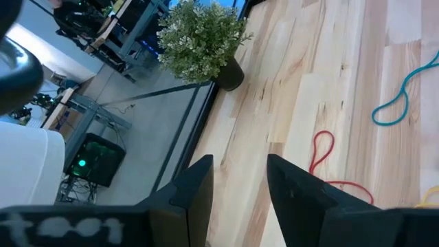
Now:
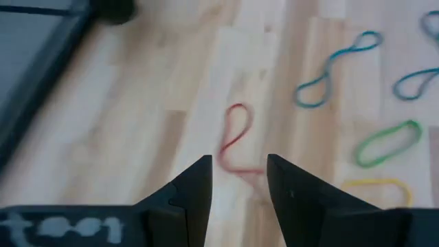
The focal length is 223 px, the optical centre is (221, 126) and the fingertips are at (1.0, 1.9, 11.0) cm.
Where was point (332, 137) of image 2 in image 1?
[414, 147]
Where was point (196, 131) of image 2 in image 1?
[291, 155]
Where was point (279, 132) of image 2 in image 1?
[360, 149]
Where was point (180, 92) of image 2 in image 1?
[277, 129]
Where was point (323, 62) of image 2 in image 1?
[400, 84]
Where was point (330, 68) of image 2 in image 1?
[407, 87]
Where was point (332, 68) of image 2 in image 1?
[409, 87]
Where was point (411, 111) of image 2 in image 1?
out of view
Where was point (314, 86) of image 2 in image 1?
[391, 106]
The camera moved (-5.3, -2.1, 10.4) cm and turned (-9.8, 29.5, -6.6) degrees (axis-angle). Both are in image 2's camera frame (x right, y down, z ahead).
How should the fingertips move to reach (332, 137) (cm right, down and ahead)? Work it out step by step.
Match in image 1: (414, 147)
Lens distortion: small
Without the rotation = (414, 147) rotated by (9.8, -29.5, 6.6) degrees = (265, 119)
Disparity in x = 265 - 332 = -67 px
Pixels from centre = 265 - 221 = 44 px
Depth = (focal length · move right - pixels from centre · move ahead) / disparity = (223 · (-5.3) - 44 · 10.4) / (-67) = (-1181.9 - 457.6) / (-67) = -1639.5 / (-67) = 24.5 cm
Right of the camera = (x - centre x) · depth / focal length = (332 - 221) · 24.5 / 223 = 12.2 cm
Down from the camera = (y - centre y) · depth / focal length = (137 - 126) · 24.5 / 223 = 1.2 cm
From the fingertips = (right, down, depth) - fingertips = (12.2, 1.2, 24.5) - (1.0, 1.9, 11.0) = (11.2, -0.7, 13.5) cm
Between the fingers? no
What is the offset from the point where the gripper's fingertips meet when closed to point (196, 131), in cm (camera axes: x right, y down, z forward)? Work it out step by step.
Match in image 1: (291, 155)
Lens distortion: small
Without the rotation = (291, 155) rotated by (9.8, -29.5, 6.6) degrees = (172, 117)
Disparity in x = 172 - 196 = -24 px
Pixels from centre = 172 - 221 = -49 px
Depth = (focal length · move right - pixels from centre · move ahead) / disparity = (223 · (-5.3) - (-49) · 10.4) / (-24) = (-1181.9 - (-509.6)) / (-24) = -672.3 / (-24) = 28.0 cm
Right of the camera = (x - centre x) · depth / focal length = (196 - 221) · 28.0 / 223 = -3.1 cm
Down from the camera = (y - centre y) · depth / focal length = (131 - 126) · 28.0 / 223 = 0.6 cm
From the fingertips = (right, down, depth) - fingertips = (-3.1, 0.6, 28.0) - (1.0, 1.9, 11.0) = (-4.1, -1.3, 17.0) cm
Between the fingers? no
